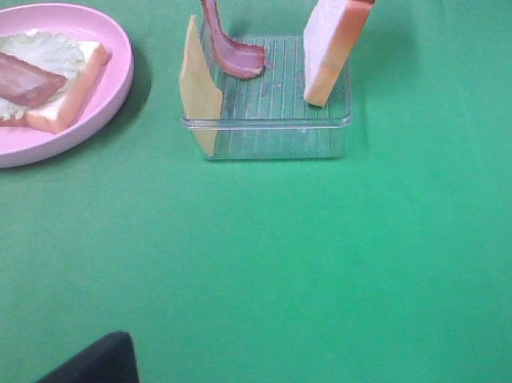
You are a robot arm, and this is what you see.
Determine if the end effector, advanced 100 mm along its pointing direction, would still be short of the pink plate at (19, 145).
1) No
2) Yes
2) Yes
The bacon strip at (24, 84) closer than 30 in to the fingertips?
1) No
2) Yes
2) Yes
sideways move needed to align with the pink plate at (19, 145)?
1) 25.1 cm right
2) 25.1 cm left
2) 25.1 cm left
